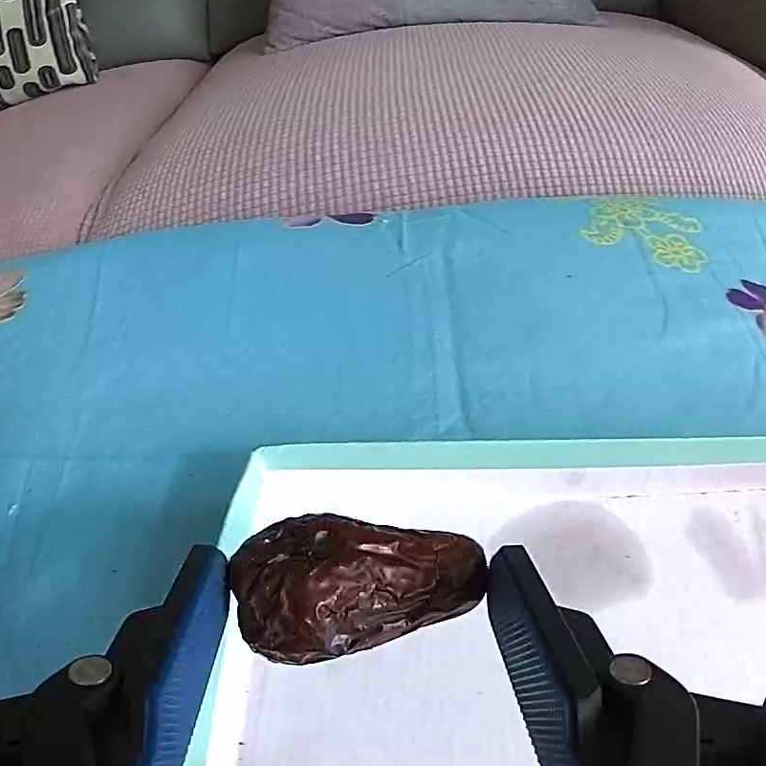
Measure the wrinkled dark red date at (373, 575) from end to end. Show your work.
Real span ≈ 5.2 cm
Endpoints: (239, 604), (482, 552)
Span in pixels = √((482 − 239)² + (604 − 552)²) = 249 px
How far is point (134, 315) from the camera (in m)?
0.318
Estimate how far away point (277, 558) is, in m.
0.116
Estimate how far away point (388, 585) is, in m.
0.115
